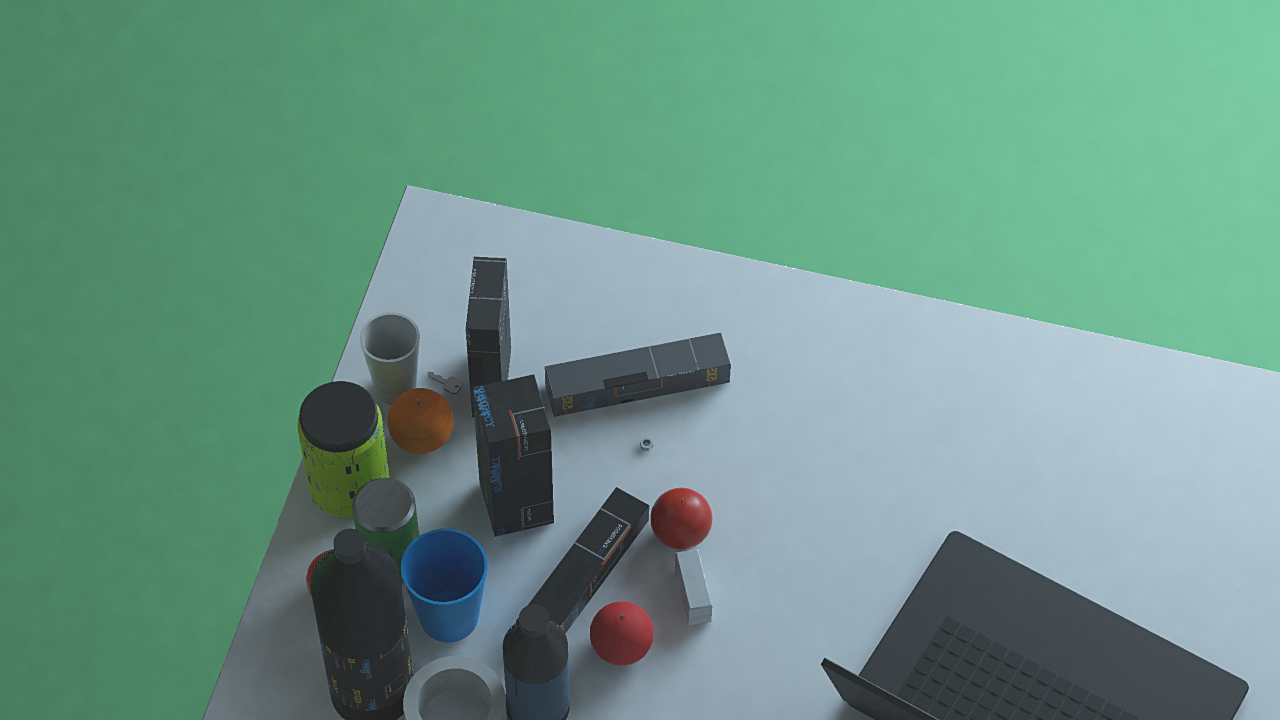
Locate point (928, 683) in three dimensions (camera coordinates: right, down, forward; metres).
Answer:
(0.301, 0.337, 2.845)

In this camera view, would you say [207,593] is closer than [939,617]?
No

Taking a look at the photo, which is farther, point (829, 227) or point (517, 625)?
point (829, 227)

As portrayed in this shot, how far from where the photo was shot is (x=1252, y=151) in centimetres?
426.8

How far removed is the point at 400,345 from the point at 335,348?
1037 mm

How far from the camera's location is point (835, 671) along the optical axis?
103.47 inches

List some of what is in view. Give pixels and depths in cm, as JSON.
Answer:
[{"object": "bottle", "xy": [362, 628], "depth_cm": 264.3}]

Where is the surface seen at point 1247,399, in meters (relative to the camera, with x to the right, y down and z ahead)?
(0.681, 0.044, 3.059)

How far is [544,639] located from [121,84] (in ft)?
6.298

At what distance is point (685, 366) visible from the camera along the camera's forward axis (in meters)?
3.030

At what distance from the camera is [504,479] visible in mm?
2857

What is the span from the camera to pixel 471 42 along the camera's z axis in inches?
172.16

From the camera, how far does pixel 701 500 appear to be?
9.567 feet

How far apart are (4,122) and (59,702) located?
1.025m

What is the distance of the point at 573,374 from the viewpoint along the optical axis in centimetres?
302.3

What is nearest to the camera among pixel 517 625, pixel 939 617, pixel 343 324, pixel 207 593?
pixel 517 625

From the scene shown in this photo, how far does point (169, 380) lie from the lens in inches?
157.94

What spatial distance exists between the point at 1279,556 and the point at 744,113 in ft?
5.148
